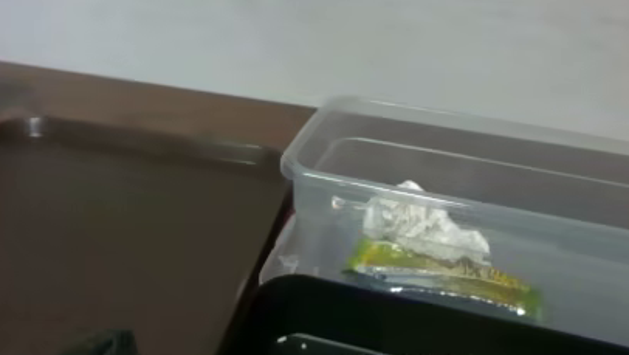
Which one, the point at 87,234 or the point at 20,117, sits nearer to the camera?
the point at 87,234

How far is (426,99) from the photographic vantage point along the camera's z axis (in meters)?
0.58

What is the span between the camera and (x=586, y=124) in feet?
1.79

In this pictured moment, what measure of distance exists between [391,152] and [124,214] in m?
0.22

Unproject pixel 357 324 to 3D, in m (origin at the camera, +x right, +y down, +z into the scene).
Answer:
(0.027, 0.088, 0.299)

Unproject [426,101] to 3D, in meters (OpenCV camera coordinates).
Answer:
(0.134, -0.090, 0.584)

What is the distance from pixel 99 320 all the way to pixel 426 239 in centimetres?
21.4

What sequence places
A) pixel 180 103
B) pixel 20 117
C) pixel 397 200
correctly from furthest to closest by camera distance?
pixel 180 103, pixel 20 117, pixel 397 200

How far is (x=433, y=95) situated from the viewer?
0.58 m

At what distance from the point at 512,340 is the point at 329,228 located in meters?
0.15

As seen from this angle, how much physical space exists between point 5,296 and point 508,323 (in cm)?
30.9

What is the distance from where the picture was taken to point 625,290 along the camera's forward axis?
0.35 meters

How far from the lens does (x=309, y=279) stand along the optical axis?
0.970ft

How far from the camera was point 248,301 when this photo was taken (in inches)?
11.54

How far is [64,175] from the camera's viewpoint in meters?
0.47

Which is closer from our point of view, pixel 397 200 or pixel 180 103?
pixel 397 200

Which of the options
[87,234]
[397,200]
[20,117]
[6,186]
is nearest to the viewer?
[397,200]

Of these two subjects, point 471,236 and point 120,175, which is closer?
point 471,236

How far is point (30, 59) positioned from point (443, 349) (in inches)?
25.72

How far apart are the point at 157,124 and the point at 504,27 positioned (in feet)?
1.27

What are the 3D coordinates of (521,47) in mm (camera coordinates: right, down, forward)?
(227, -143, 526)

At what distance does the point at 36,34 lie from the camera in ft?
2.23

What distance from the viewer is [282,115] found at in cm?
59.9
